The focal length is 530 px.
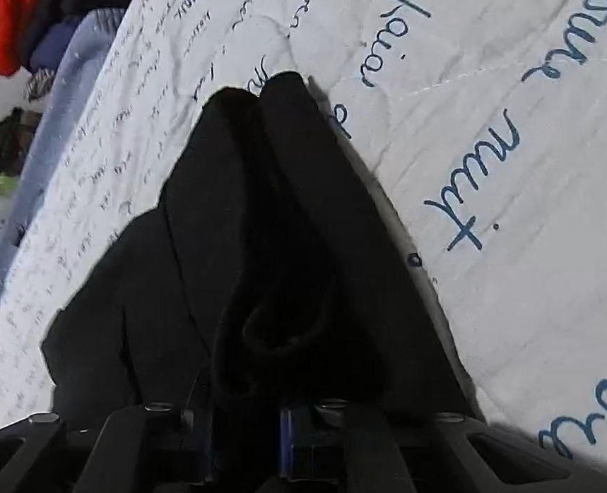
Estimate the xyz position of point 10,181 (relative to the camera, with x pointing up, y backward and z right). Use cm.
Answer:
(33.8, -233.2, -145.2)

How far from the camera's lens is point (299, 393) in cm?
11.3

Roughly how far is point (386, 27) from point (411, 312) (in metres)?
0.090

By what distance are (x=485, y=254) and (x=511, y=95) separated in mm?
37

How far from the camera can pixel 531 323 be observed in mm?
95

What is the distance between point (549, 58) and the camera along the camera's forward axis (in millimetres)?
103

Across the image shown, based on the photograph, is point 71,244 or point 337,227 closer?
point 337,227

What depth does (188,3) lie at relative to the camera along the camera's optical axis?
35.3cm

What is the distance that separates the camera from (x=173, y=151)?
280mm

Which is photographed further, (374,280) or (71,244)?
(71,244)

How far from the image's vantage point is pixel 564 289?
0.091 meters

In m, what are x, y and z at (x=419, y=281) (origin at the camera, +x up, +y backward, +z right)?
(-0.008, -0.126, 0.028)

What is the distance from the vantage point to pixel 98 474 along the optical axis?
65mm

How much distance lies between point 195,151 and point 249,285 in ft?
0.256

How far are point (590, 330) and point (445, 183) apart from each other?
0.052 metres

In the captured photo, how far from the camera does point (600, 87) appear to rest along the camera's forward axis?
9.1 centimetres

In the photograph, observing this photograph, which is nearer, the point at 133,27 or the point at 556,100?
the point at 556,100

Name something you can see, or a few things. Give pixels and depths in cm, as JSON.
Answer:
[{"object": "bedspread", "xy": [606, 67], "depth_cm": 9.0}, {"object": "pants", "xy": [253, 265], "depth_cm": 13.3}]
